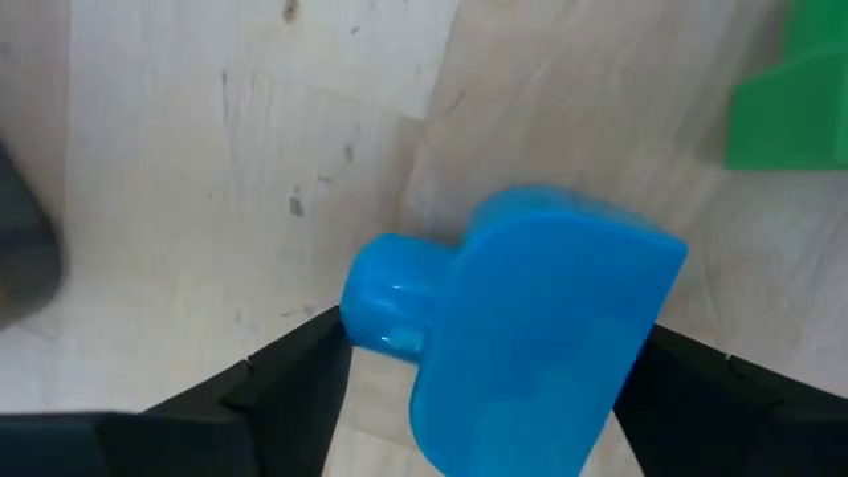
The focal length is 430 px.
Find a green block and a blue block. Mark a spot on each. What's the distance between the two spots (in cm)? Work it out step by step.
Green block: pixel (789, 111), depth ≈ 7.5 cm
Blue block: pixel (530, 337), depth ≈ 7.7 cm
Offset in the image plane ≈ 6.0 cm
Depth offset = 7.7 - 7.5 = 0.2 cm
Total distance = sqrt(offset in the image plane^2 + depth offset^2) = sqrt(6.0^2 + 0.2^2) = 6.0 cm
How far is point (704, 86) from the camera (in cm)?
9.1
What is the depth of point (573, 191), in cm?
10.1
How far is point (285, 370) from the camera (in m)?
0.070
